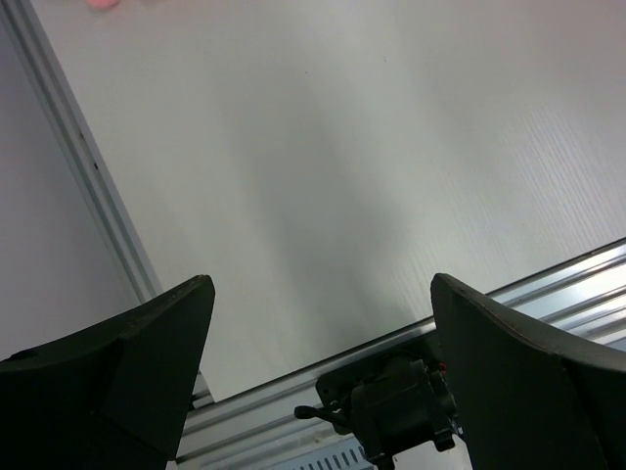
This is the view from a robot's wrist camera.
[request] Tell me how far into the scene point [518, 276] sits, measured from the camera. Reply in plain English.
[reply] 15.7 inches.
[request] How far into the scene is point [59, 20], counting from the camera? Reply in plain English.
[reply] It's roughly 18.3 inches from the lens.
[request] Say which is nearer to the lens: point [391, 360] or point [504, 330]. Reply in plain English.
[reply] Looks like point [504, 330].
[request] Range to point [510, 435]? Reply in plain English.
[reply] It's 3.4 inches away.
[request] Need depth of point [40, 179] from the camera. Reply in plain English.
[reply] Point [40, 179] sits about 18.1 inches away.
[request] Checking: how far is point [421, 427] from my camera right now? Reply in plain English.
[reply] 10.9 inches or so.
